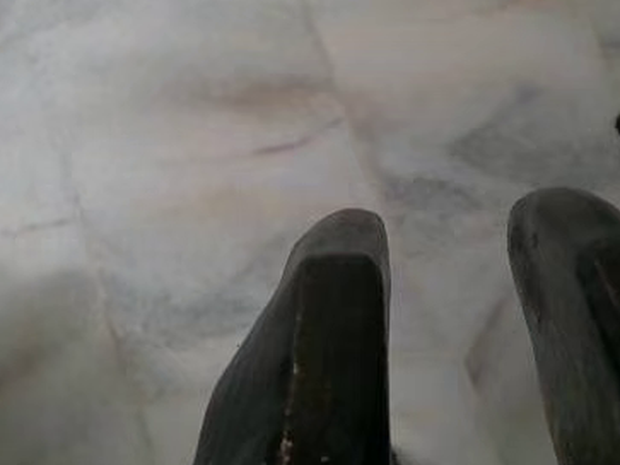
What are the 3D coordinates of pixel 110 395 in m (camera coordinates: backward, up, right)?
(-0.677, -0.154, -0.189)

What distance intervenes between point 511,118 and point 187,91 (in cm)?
34.0

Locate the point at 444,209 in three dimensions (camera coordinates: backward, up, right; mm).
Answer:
(-707, 24, 139)

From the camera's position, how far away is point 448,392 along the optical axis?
2.267 ft

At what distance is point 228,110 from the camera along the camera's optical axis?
2.317 feet

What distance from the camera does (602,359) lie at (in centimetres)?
6.3

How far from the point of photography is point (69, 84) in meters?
0.70

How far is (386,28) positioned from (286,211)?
222 mm

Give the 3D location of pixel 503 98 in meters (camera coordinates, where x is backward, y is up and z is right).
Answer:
(-0.723, 0.143, 0.206)

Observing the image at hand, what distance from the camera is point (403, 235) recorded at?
0.70 metres

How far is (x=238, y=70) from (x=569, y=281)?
66.9 cm

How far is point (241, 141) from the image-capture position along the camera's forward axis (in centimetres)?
70.4

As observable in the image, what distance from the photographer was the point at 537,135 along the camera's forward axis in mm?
723

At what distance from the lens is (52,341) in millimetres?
680

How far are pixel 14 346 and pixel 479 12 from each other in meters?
0.58

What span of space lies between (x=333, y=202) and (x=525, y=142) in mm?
214

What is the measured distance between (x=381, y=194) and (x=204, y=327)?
0.723 ft

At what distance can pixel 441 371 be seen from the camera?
693 mm
